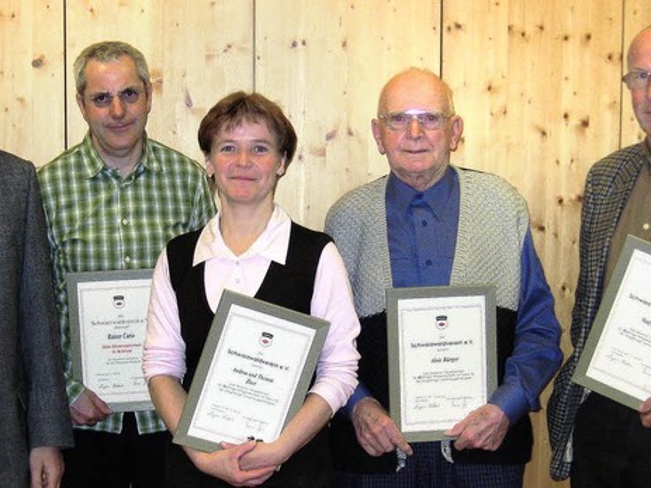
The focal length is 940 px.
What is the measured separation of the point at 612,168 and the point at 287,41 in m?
1.60

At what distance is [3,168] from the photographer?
270cm

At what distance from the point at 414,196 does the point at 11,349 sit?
1.30m

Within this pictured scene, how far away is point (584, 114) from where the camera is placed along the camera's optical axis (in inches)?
169

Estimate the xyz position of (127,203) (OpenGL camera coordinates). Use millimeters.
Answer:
(-669, 138, -3169)

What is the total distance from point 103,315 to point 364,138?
5.24ft

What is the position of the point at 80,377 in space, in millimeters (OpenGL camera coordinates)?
(-798, -436, -3059)

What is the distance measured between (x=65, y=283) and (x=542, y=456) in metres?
2.40

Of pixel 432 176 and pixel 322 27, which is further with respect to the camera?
pixel 322 27

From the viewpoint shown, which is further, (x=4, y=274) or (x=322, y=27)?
(x=322, y=27)

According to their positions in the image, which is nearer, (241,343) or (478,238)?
(241,343)

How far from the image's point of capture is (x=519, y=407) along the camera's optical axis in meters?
2.84

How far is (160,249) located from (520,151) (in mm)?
1872

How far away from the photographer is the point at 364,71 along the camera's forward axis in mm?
4140

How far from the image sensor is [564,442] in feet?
10.0

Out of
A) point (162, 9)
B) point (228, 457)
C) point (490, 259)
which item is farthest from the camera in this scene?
point (162, 9)

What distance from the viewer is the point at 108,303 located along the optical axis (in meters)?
3.04

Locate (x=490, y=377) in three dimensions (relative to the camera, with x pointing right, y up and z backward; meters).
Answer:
(0.49, -0.40, -2.86)

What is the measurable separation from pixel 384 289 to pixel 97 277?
0.92 metres

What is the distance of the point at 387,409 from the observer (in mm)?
2898

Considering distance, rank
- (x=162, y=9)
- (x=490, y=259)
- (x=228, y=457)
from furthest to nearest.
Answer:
1. (x=162, y=9)
2. (x=490, y=259)
3. (x=228, y=457)

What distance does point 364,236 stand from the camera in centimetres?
301

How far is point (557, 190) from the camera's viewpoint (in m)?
4.32
